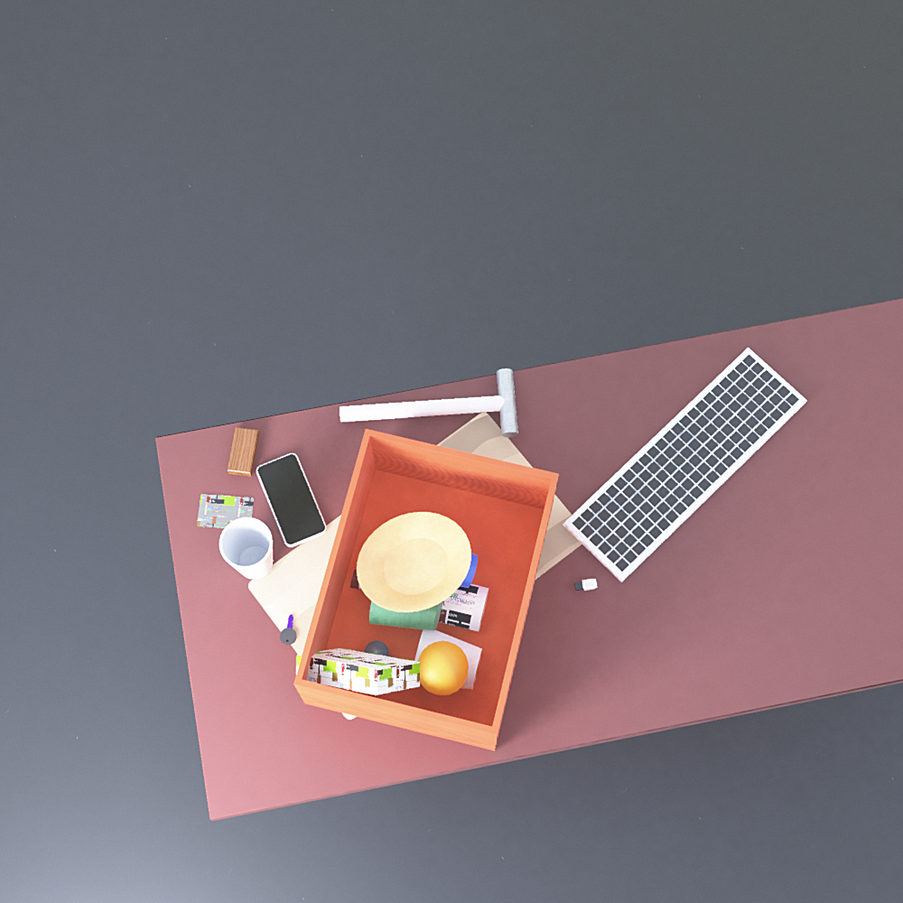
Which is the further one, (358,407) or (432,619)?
(358,407)

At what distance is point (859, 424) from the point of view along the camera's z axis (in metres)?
2.509

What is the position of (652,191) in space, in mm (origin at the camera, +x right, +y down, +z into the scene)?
(450, -581, 3442)

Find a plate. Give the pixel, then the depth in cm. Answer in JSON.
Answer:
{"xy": [414, 562], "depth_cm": 230.0}

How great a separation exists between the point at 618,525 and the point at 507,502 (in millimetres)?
181

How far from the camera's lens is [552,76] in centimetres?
353.8

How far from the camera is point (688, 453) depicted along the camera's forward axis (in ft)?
8.124

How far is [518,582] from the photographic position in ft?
7.952

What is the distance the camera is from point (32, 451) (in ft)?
10.672

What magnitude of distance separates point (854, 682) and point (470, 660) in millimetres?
600

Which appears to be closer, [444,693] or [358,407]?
[444,693]

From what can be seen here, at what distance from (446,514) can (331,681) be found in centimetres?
36.9

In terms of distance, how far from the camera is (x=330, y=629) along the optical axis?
2397mm

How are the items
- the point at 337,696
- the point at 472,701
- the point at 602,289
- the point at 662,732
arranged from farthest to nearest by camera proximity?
the point at 602,289 > the point at 662,732 > the point at 472,701 > the point at 337,696

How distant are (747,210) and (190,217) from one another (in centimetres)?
123.9

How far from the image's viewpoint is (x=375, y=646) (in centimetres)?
235.3

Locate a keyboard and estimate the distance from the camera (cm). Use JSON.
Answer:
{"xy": [684, 464], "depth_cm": 247.4}

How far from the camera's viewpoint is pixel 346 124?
3.501 metres

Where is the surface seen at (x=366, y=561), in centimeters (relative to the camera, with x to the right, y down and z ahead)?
(-12.8, 16.4, 230.6)
